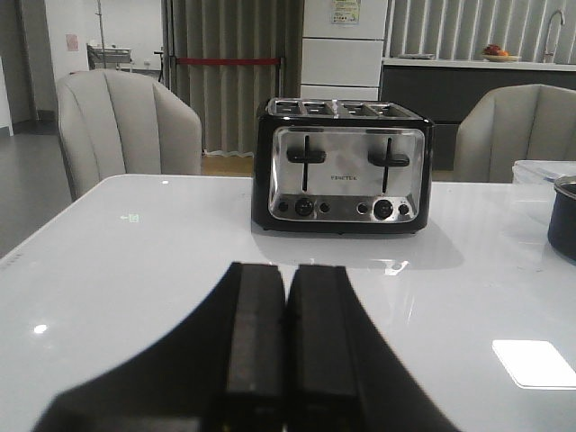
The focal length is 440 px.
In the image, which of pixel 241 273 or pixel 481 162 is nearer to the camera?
pixel 241 273

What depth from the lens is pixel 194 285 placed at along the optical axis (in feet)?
1.69

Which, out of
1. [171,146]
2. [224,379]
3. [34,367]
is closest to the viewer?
[224,379]

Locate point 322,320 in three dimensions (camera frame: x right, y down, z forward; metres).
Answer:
(0.007, 0.025, 0.088)

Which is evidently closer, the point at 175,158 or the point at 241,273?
the point at 241,273

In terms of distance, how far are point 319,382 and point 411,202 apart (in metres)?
0.60

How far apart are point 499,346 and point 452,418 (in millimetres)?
116

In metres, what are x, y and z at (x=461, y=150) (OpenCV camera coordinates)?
(0.647, -0.170, 1.664)

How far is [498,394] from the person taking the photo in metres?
0.37

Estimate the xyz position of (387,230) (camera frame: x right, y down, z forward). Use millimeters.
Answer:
(145, 51, 650)

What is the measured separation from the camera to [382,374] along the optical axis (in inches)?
2.92

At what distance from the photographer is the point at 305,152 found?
0.62 metres

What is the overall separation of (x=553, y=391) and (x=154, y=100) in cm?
149.3

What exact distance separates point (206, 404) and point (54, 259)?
58.4cm

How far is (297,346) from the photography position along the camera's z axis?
0.08 m

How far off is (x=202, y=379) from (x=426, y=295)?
0.48 meters

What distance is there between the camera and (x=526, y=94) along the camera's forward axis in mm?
1644

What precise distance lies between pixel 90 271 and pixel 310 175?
1.025 feet

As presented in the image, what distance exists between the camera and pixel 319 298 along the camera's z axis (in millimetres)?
96

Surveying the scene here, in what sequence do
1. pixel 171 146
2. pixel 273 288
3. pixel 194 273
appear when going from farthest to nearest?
pixel 171 146 → pixel 194 273 → pixel 273 288

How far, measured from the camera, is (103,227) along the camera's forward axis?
67.0 centimetres

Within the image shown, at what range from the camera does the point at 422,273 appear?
56.0 cm

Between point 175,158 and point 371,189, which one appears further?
point 175,158
